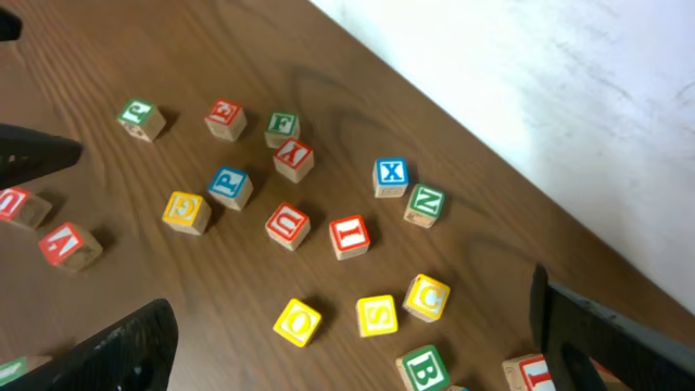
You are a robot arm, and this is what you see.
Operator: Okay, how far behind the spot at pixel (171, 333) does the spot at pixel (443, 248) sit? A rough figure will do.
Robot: 0.26 meters
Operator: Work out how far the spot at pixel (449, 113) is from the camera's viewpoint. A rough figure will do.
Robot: 0.42 meters
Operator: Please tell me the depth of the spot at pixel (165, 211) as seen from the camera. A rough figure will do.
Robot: 0.33 meters
